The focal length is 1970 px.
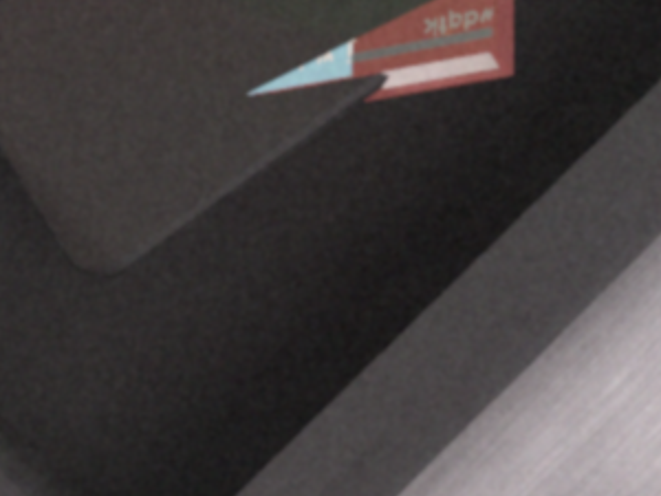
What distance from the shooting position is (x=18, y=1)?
487 millimetres

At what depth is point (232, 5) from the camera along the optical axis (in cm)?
47.2

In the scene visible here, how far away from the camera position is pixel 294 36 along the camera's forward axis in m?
0.47

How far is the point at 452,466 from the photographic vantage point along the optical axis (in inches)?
21.14

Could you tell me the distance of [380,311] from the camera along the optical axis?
54.5 cm

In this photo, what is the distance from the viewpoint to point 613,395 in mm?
538
